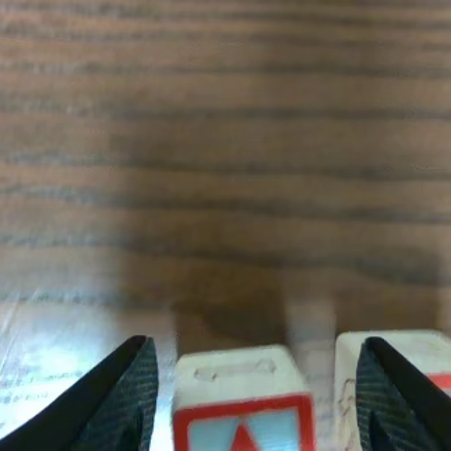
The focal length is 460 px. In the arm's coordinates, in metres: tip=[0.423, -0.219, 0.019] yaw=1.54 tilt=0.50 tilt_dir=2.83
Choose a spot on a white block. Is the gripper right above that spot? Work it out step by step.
White block: pixel (242, 402)
Going straight down, the gripper lands at: (235, 328)
Gap right in the image ≈ -0.002 m
Gap up in the image ≈ -0.007 m
Image right, in the arm's axes = (cos(yaw), sin(yaw)) = (cos(1.54), sin(1.54)) = (0.031, 1.000)
Image up, in the arm's axes = (-sin(yaw), cos(yaw)) = (-1.000, 0.031)
Move = gap right × image right + gap up × image up = -0.002 × (0.031, 1.000) + (-0.007) × (-1.000, 0.031) = (0.007, -0.002) m
New position = tip + move = (0.423, -0.219) + (0.007, -0.002) = (0.430, -0.221) m
Length of the move = √(0.007² + (-0.002)²) = 0.007 m
Lined up (within 0.02 m)? 0.007 < 0.02, so yes
